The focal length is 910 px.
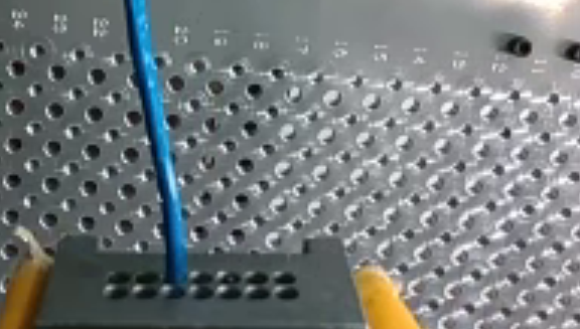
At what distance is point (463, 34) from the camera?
1.510ft

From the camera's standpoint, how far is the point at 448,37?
46.0cm

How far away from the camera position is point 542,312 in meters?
0.517

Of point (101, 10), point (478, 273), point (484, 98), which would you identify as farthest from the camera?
point (478, 273)

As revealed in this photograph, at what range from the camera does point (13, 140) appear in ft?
1.497

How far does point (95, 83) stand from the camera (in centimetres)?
44.8

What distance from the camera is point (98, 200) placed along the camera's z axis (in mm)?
467

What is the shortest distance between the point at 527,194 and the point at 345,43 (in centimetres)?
12.7

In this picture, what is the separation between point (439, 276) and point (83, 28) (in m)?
0.231

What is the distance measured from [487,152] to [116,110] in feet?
0.630

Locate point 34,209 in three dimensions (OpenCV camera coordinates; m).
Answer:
(-0.133, 0.024, 0.464)

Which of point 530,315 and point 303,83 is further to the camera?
point 530,315

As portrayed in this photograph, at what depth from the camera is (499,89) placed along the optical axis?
1.546 feet

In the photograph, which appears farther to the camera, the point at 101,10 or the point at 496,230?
the point at 496,230

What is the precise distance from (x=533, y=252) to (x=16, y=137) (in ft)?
0.914

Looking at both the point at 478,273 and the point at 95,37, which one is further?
the point at 478,273

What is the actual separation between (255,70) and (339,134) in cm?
5.5

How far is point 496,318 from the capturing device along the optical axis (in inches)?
20.23

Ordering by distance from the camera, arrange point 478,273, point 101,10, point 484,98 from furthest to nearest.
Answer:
point 478,273
point 484,98
point 101,10

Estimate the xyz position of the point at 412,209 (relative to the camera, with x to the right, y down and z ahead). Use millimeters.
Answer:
(64, 24, 487)

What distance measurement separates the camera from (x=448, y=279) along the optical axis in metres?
0.503

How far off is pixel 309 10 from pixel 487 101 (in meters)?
0.103

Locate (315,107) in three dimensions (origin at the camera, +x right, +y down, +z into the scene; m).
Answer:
(0.013, -0.029, 0.464)
